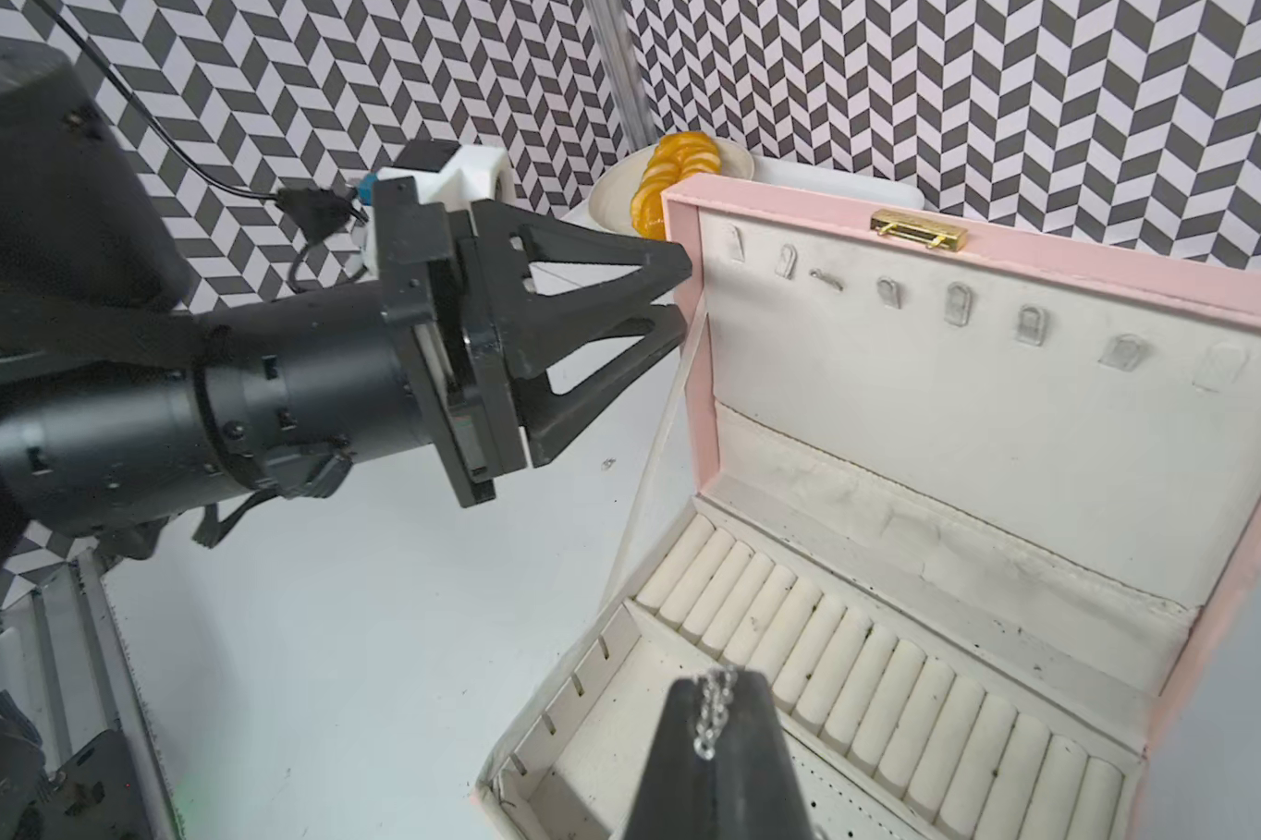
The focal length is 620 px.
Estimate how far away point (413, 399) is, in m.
0.194
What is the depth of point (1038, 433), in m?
0.231
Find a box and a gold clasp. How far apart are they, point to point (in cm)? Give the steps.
Box: pixel (994, 442), depth: about 24.4 cm
Gold clasp: pixel (938, 234), depth: about 21.0 cm
Offset in the image plane: about 8.0 cm
Depth offset = 24.4 - 21.0 = 3.4 cm
Straight-line distance = sqrt(offset in the image plane^2 + depth offset^2) = sqrt(8.0^2 + 3.4^2) = 8.7 cm
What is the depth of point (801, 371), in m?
0.289
